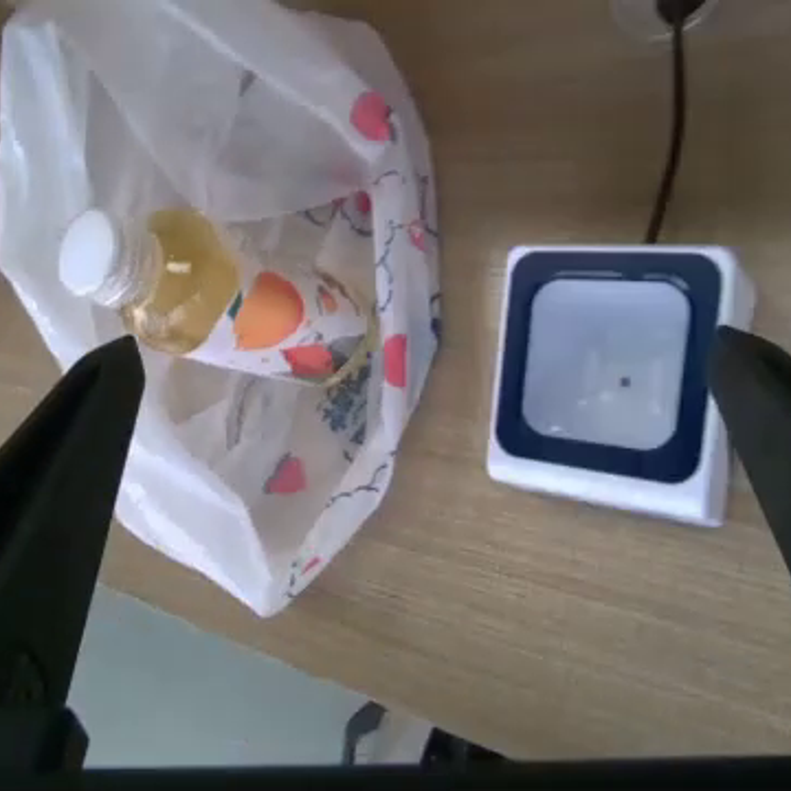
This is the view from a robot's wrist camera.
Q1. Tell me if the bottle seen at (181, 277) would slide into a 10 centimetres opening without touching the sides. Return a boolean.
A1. true

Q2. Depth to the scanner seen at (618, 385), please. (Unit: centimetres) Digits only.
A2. 28.7

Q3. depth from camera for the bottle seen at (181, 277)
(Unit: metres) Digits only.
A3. 0.320

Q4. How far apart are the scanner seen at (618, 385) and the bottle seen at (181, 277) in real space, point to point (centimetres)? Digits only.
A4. 19.2

